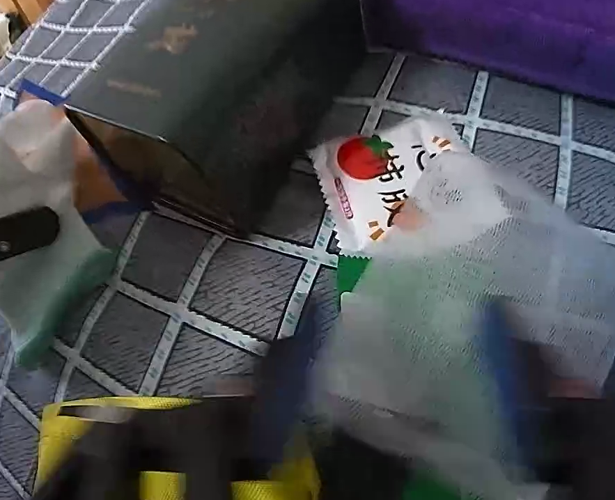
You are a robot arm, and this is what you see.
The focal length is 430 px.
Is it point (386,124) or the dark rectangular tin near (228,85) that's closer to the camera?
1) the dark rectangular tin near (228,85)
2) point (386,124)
1
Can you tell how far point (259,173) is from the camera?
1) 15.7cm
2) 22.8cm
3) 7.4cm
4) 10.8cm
1
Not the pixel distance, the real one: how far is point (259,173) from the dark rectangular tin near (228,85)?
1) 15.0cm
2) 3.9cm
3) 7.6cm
2
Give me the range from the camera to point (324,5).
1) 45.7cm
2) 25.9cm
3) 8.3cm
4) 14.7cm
4
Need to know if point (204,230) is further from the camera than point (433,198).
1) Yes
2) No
1
